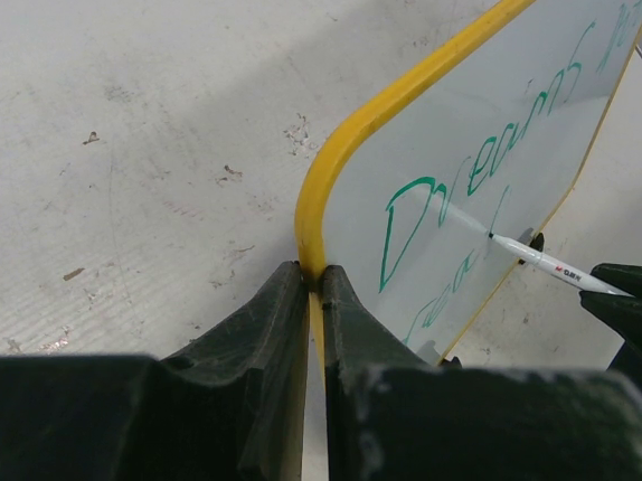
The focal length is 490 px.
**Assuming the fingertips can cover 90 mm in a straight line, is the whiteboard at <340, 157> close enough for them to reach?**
yes

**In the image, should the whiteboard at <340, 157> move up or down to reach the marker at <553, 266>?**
down

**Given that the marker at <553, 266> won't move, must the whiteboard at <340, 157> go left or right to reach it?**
right

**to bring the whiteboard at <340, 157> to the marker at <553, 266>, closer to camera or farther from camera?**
farther

